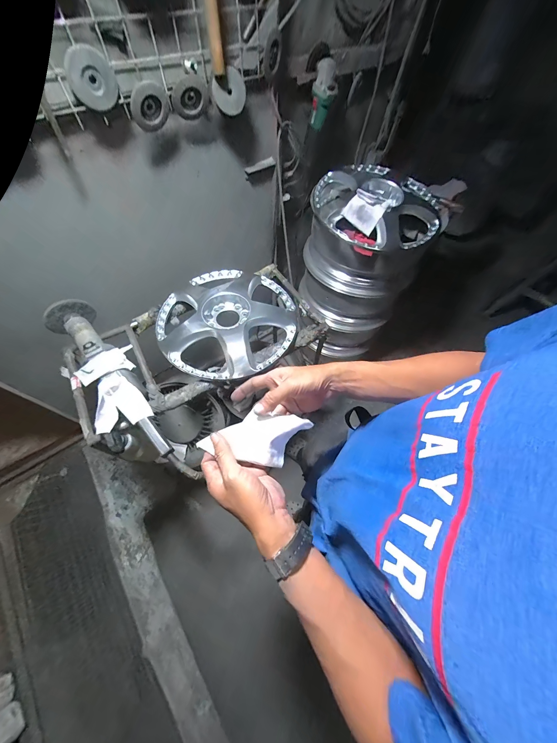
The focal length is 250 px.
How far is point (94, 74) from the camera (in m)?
0.529
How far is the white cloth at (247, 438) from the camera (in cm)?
39.1
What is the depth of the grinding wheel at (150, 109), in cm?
62.7
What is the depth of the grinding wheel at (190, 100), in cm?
65.2
